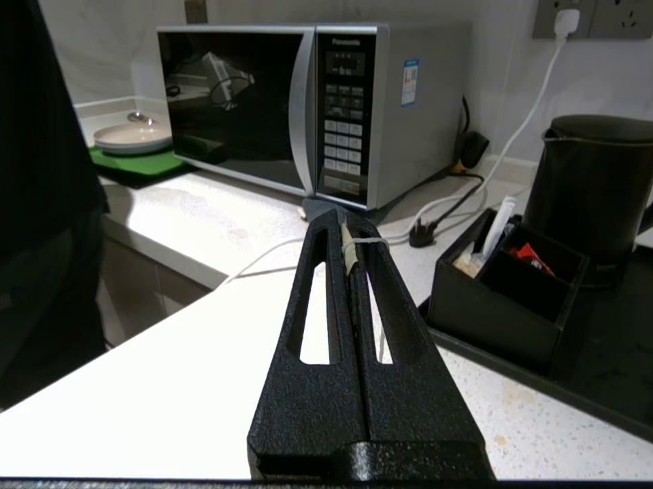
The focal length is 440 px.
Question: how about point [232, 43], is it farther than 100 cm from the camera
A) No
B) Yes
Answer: A) No

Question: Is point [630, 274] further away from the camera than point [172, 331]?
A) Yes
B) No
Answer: A) Yes

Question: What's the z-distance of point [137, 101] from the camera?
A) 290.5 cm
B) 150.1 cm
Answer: B) 150.1 cm

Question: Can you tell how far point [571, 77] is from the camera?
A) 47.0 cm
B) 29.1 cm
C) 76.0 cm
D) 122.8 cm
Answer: C) 76.0 cm

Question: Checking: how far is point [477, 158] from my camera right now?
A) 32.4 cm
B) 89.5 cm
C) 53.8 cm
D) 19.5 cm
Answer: B) 89.5 cm

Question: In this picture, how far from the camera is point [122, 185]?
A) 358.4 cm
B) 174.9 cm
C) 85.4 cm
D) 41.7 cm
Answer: C) 85.4 cm

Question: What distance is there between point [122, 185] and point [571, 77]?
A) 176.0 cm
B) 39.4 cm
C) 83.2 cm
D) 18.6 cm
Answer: C) 83.2 cm

